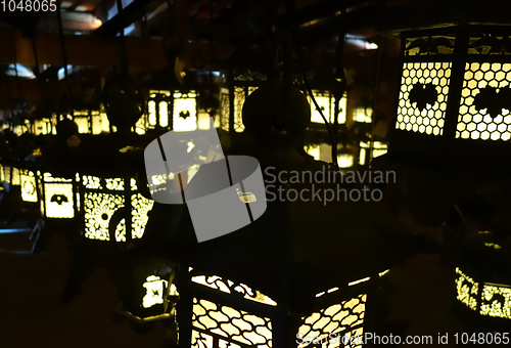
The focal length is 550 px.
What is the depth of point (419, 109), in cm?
107.9
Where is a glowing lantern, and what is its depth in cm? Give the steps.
Location: (113, 207)
Edges: (80, 186), (144, 227)
Size in the image = √((144 - 80)² + (227 - 186)²) = 76 px
Actual size ≈ 22.0 cm
Distance = focal length × actual size / size in the image = 550 × 22.0 / 76 = 159.2 cm
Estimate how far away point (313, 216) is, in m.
0.797
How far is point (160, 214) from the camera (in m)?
0.828
